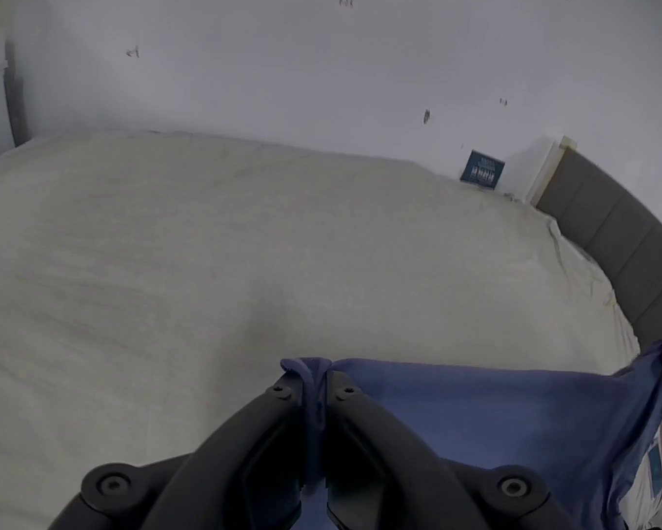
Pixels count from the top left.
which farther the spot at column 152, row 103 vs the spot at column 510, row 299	spot at column 152, row 103
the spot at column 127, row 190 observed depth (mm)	429
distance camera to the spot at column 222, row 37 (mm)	574
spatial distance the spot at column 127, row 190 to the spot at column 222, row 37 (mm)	539
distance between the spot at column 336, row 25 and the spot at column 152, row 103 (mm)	625
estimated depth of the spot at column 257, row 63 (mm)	644
